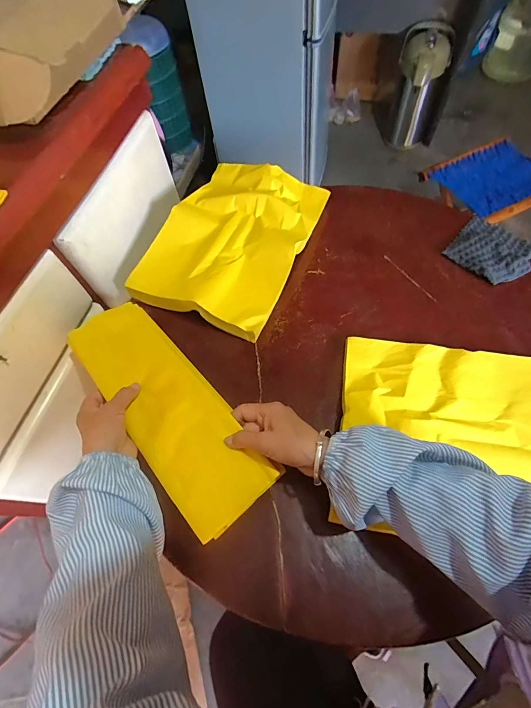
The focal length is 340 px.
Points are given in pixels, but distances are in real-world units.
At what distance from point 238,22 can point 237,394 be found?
109.8 centimetres

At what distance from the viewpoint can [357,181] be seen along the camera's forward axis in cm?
154.0

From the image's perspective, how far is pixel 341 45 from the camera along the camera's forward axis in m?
1.62

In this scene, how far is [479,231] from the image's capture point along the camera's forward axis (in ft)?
2.06

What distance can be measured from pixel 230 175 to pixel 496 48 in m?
2.30

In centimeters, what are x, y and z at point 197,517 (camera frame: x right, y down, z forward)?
(-7.9, 19.0, 40.1)

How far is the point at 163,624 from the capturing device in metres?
0.30

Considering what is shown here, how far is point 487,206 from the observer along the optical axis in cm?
98.0

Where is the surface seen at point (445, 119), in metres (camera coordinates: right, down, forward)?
(0.820, -1.072, 1.569)

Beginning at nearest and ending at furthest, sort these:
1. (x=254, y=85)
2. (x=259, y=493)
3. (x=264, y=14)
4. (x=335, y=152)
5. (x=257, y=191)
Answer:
(x=259, y=493), (x=257, y=191), (x=264, y=14), (x=254, y=85), (x=335, y=152)

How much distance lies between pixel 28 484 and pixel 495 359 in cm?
73.2

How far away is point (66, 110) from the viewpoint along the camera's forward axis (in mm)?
509

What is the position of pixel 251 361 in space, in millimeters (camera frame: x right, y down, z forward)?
(-22, 11, 544)

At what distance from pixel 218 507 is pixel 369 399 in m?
0.24

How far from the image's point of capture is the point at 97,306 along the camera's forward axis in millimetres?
625

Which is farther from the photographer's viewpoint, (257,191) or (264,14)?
(264,14)

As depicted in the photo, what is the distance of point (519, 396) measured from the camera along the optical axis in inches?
18.84

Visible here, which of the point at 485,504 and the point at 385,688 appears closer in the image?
the point at 485,504

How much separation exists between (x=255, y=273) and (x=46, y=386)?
38.3cm

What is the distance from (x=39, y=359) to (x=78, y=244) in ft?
0.62

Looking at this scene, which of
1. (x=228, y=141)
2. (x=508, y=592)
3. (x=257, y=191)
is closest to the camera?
(x=508, y=592)

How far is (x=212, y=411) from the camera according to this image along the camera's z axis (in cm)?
44.9

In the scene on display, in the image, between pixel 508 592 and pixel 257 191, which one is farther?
pixel 257 191
